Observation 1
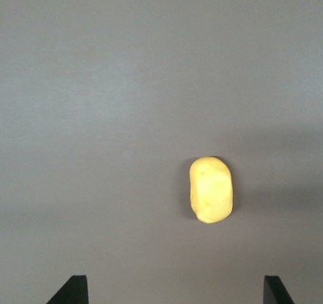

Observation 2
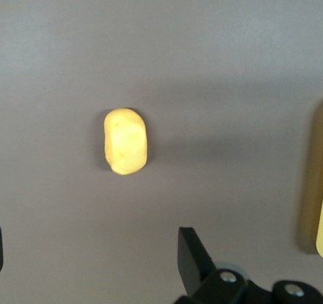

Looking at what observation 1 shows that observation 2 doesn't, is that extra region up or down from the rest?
Up.
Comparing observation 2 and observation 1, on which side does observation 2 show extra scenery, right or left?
Right.
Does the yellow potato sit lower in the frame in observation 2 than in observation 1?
No.
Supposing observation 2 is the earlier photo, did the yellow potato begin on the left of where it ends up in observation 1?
Yes.
